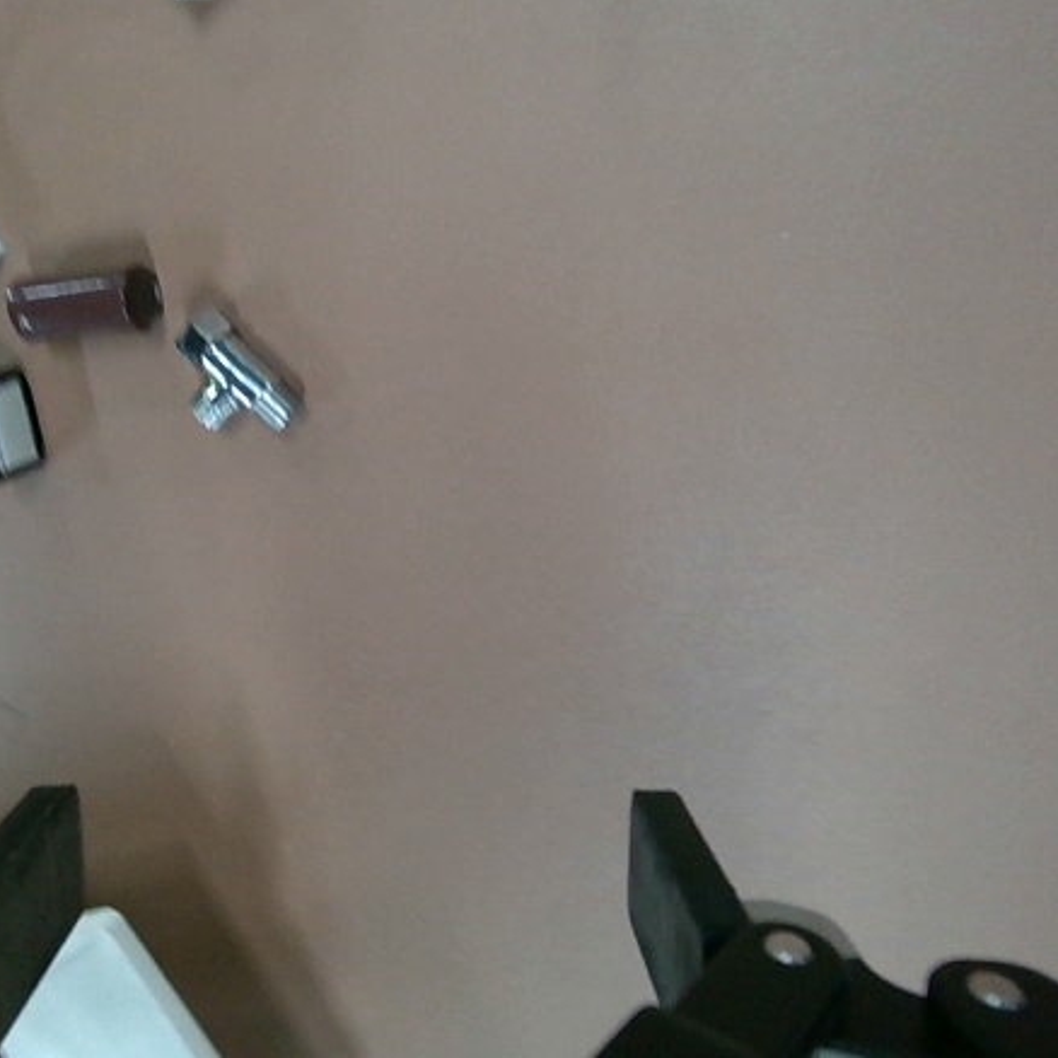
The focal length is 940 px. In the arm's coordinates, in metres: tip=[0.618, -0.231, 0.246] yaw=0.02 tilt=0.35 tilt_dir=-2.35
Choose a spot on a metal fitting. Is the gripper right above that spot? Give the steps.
Metal fitting: at (242, 382)
Going straight down, the gripper lands at: (540, 446)
Error right in the picture ≈ -0.125 m
Error up in the picture ≈ 0.027 m
Picture right, in the arm's axes = (cos(yaw), sin(yaw)) = (cos(0.02), sin(0.02)) = (1.000, 0.020)
Picture up, in the arm's axes = (-sin(yaw), cos(yaw)) = (-0.020, 1.000)
Move = error right × picture right + error up × picture up = -0.125 × (1.000, 0.020) + 0.027 × (-0.020, 1.000) = (-0.126, 0.025) m
Target = tip + move = (0.618, -0.231) + (-0.126, 0.025) = (0.492, -0.206) m
Length of the move = √((-0.126)² + 0.025²) = 0.128 m
Lined up (within 0.02 m)? 0.128 ≥ 0.02, so no
